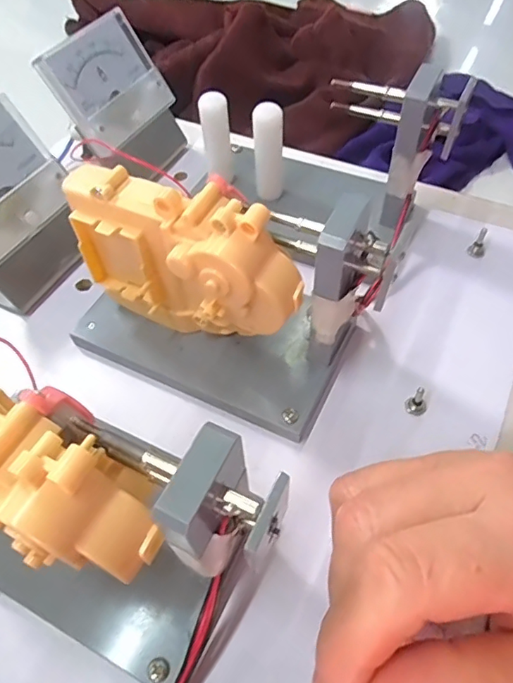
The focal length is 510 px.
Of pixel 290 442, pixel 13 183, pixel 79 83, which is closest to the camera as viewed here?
pixel 290 442

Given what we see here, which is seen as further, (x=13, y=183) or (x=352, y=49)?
(x=352, y=49)

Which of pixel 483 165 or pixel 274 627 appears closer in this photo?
pixel 274 627

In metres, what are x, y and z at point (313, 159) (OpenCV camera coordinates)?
(0.036, -0.117, 0.325)

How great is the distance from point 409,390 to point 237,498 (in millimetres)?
124

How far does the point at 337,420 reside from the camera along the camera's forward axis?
0.22m

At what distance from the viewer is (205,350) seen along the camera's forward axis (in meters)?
0.23

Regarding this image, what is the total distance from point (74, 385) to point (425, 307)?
0.575 ft

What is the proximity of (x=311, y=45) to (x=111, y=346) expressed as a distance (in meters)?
0.37

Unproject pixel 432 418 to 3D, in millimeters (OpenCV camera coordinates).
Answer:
(76, 33, 218)

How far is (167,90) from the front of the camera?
0.993ft

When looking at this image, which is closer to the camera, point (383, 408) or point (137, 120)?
point (383, 408)

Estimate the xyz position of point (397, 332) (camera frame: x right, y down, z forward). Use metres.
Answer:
(0.068, -0.004, 0.245)

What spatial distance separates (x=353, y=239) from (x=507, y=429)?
0.354 ft

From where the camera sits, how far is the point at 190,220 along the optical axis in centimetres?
17.7

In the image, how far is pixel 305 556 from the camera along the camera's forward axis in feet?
0.62

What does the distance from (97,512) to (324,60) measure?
1.493 feet

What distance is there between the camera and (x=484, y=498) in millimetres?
141

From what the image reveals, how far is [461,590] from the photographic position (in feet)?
0.40

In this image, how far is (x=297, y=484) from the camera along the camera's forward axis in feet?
0.67

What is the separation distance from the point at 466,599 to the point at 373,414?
104mm

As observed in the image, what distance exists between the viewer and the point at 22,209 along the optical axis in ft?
0.82

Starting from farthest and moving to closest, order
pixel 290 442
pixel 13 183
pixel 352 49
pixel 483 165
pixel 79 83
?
1. pixel 352 49
2. pixel 483 165
3. pixel 79 83
4. pixel 13 183
5. pixel 290 442
